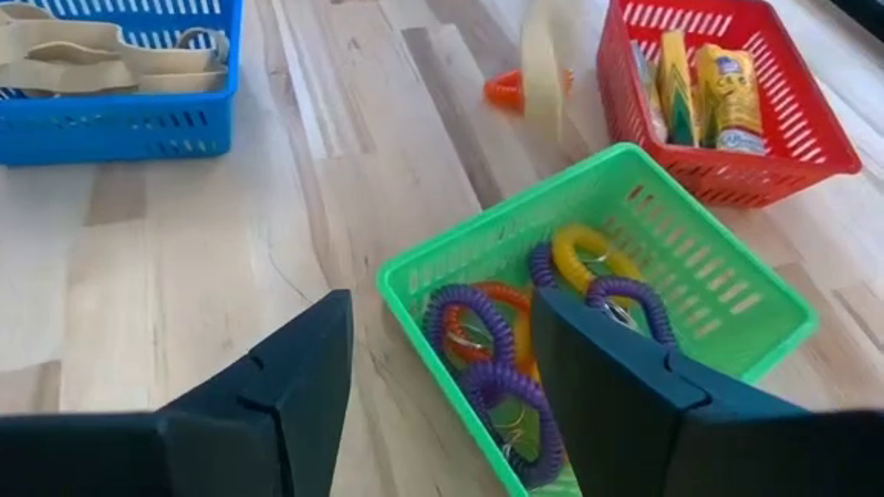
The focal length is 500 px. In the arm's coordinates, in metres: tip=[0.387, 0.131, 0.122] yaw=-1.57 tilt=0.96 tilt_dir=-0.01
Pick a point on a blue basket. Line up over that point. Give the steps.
Blue basket: pixel (91, 123)
Where the gripper would land: (423, 434)
Offset right in the picture ≈ -0.169 m
Offset up in the picture ≈ 0.135 m
Picture right, in the arm's axes = (cos(yaw), sin(yaw)) = (cos(-1.57), sin(-1.57)) = (0.001, -1.000)
Picture up, in the arm's axes = (-sin(yaw), cos(yaw)) = (1.000, 0.001)
Move = offset right × picture right + offset up × picture up = -0.169 × (0.001, -1.000) + 0.135 × (1.000, 0.001) = (0.135, 0.169) m
Target = tip + move = (0.387, 0.131) + (0.135, 0.169) = (0.522, 0.300) m
Length of the move = √(0.135² + 0.169²) = 0.216 m
Lined up before the move (within 0.02 m)? 0.216 ≥ 0.02, so no
